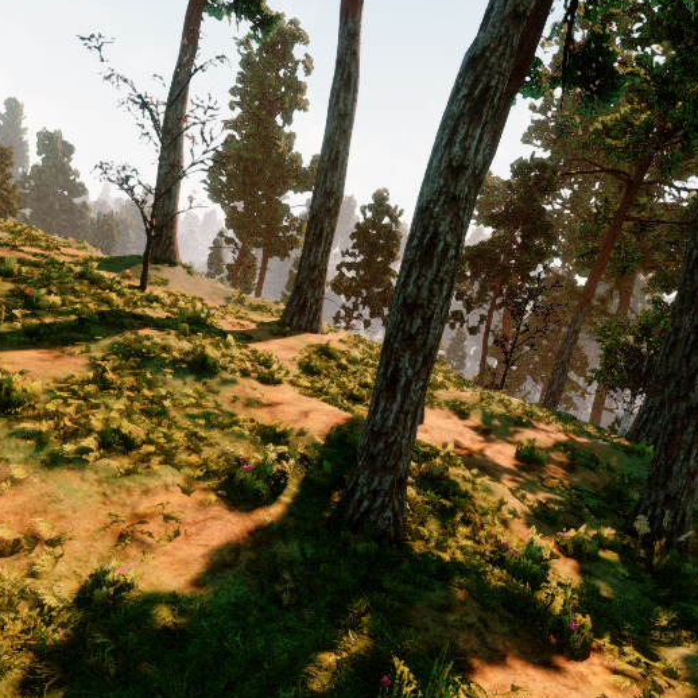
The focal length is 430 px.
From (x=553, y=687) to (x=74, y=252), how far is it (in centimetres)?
1820

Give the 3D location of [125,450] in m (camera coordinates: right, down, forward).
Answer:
(-2.73, 1.26, 5.21)

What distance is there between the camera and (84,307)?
893 centimetres

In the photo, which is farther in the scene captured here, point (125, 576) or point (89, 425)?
point (89, 425)

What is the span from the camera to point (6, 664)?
8.63ft

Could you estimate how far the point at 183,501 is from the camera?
4.79m

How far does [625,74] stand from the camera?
1113 cm

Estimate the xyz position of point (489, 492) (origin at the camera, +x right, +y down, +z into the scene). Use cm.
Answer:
(221, 227, 667)

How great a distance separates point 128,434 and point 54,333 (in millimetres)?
3786

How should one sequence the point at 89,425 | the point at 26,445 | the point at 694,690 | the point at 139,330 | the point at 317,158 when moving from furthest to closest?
the point at 317,158 → the point at 139,330 → the point at 89,425 → the point at 26,445 → the point at 694,690

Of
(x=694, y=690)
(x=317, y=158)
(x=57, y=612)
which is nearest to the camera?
(x=57, y=612)

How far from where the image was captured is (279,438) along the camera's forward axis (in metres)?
6.44

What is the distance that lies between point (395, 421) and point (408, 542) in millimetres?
1514

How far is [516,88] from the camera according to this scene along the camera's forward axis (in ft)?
31.2

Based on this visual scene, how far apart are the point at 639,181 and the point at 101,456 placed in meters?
32.9

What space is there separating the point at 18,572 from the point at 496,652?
4.02m

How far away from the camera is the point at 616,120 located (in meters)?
29.0

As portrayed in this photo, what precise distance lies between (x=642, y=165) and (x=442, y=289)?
30.7m

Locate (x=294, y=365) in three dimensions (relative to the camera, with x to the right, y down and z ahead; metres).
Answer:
(-1.45, 0.48, 11.46)

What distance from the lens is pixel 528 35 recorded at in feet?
30.8

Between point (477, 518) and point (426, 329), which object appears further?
point (477, 518)

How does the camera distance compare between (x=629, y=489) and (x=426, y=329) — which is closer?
(x=426, y=329)

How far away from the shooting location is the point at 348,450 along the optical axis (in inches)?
251
